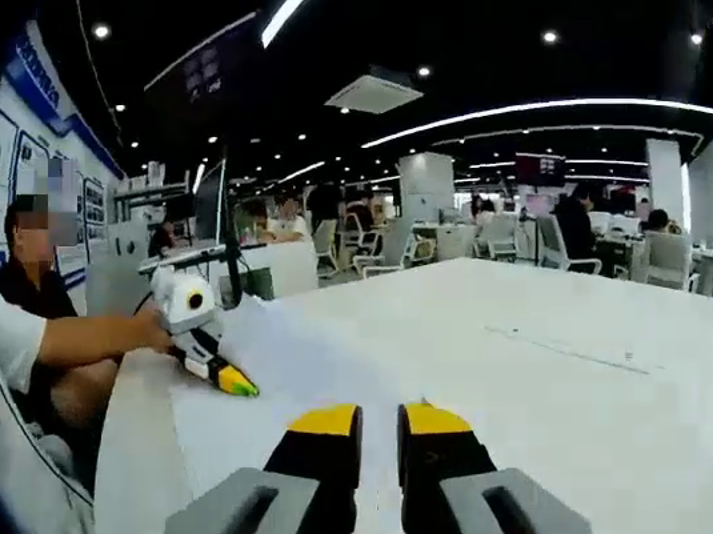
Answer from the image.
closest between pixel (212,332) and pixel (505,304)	pixel (212,332)
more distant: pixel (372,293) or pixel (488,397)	pixel (372,293)
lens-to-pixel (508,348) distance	13.7 inches
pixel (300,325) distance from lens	20.4 inches
